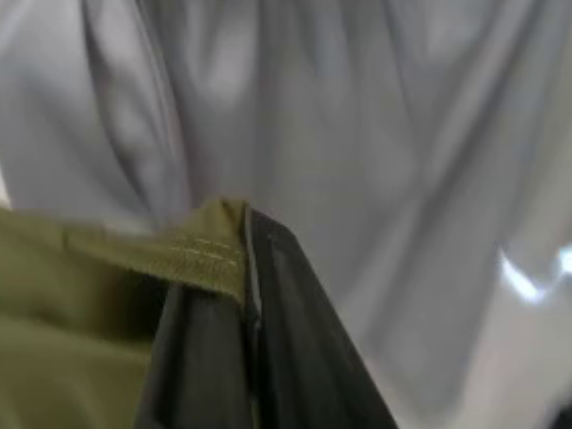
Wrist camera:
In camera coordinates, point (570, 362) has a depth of 48.4 in.
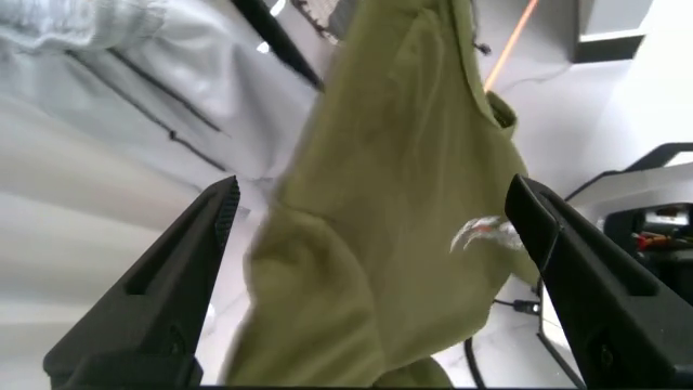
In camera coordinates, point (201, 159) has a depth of 18.7 in.
